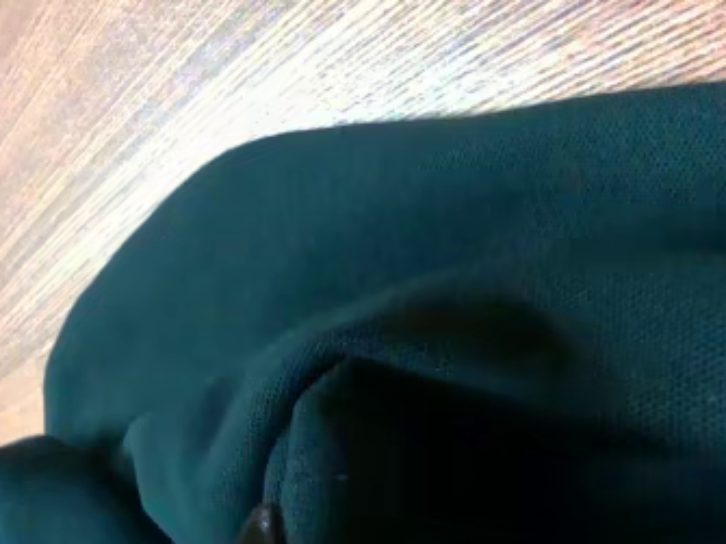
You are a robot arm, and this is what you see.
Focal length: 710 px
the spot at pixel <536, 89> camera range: 6.0in
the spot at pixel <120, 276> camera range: 9.0in
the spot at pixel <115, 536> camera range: 6.3in
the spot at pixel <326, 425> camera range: 4.2in
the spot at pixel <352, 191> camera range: 6.7in
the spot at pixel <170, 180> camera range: 9.7in
